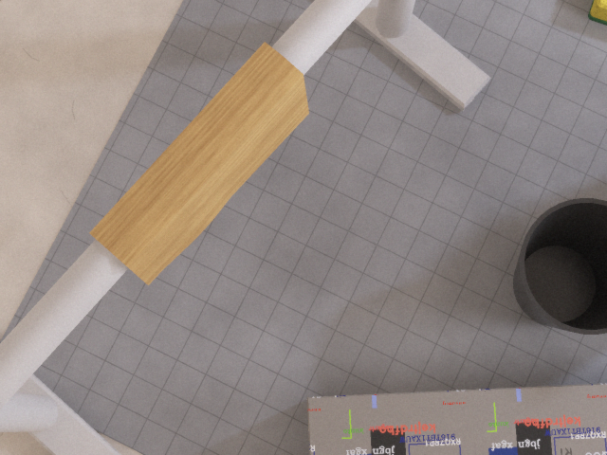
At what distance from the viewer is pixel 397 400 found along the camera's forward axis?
2.396 ft

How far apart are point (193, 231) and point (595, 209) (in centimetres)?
25.5

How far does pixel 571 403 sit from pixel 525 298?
0.247ft

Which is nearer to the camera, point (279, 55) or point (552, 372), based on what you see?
point (279, 55)

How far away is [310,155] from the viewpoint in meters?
0.814

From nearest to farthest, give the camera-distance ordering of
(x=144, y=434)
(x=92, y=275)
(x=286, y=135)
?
(x=92, y=275) → (x=286, y=135) → (x=144, y=434)

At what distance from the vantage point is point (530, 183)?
81.0 cm

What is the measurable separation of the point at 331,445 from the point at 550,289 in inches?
7.62

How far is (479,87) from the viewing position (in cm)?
81.0

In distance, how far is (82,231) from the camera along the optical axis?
0.805 metres

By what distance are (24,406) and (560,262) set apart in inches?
14.74

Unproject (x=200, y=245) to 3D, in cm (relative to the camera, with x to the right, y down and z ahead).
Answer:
(-7.3, 1.2, 80.3)

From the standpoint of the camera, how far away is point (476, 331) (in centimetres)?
79.2

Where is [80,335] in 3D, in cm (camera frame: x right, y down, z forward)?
(-15.6, 7.5, 79.3)

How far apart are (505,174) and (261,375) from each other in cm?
22.4

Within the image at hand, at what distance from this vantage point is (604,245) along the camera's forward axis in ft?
2.493

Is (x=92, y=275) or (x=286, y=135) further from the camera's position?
(x=286, y=135)

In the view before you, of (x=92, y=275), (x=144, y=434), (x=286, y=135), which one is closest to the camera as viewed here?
(x=92, y=275)

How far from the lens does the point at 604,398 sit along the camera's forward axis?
73.0 cm

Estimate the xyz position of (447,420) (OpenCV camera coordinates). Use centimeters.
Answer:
(9.2, 12.3, 72.8)

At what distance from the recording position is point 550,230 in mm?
758

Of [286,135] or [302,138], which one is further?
[302,138]

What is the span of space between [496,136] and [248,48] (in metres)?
0.190
